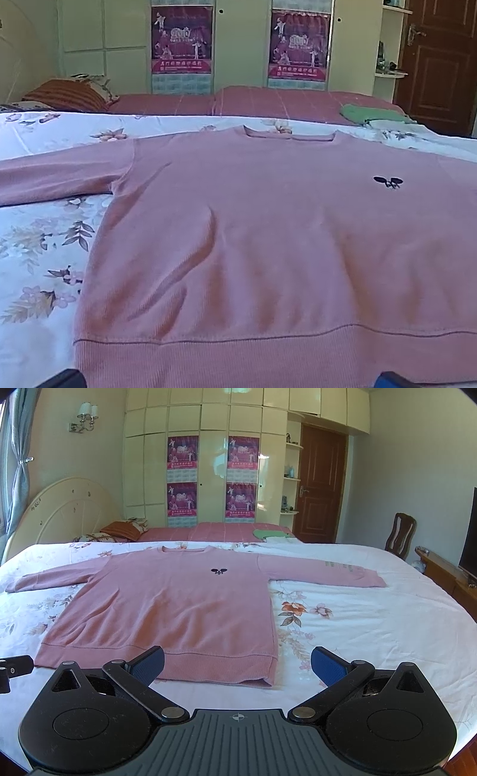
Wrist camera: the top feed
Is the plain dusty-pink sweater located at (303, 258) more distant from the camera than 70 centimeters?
no
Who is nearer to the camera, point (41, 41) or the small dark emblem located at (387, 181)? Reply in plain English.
Between point (41, 41) and the small dark emblem located at (387, 181), the one more in the foreground is the small dark emblem located at (387, 181).
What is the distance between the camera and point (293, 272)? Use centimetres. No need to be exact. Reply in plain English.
The z-distance from the camera to point (293, 272) is 40 centimeters.
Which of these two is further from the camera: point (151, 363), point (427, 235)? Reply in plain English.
Seen from the camera, of point (151, 363) and point (427, 235) the further one is point (427, 235).
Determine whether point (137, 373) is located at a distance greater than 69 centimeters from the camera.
no
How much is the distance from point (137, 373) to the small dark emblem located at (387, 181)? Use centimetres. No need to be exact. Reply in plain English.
Between point (137, 373) and the small dark emblem located at (387, 181), the distance is 46 centimeters.
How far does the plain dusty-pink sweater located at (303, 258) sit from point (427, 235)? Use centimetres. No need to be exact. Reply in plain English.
The real-world distance between point (427, 235) and the plain dusty-pink sweater located at (303, 258) is approximately 17 centimeters.
